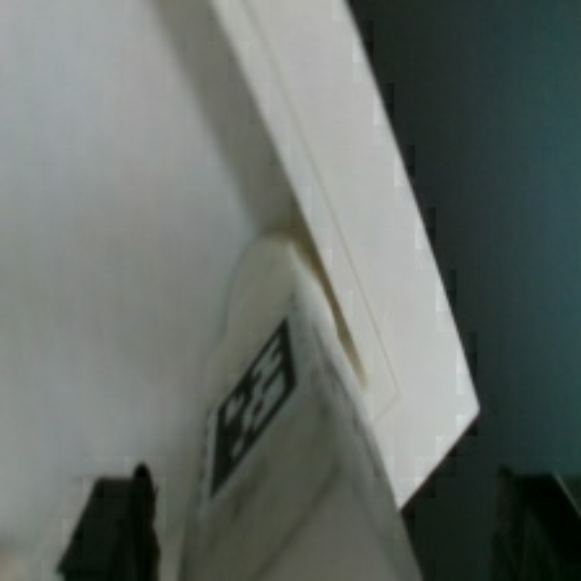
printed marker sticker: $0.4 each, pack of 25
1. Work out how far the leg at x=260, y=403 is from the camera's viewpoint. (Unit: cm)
~7.9 cm.
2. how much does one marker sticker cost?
one marker sticker costs $0.4.
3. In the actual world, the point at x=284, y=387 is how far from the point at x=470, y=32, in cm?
~10.7 cm.
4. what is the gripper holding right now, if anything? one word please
nothing
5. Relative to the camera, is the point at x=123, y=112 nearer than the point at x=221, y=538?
No.
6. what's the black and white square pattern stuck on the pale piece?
it's a printed fiducial marker, the kind cameras use for tracking.
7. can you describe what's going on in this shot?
a blurry close-up shows a pale piece with a black and white marker next to a white panel with a thin line along its edge. there's a plain pale surface on the left and a dark bluish area on the right. dark gripper tips poke in at the bottom corners.
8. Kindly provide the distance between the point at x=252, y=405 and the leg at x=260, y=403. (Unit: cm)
~0.3 cm.
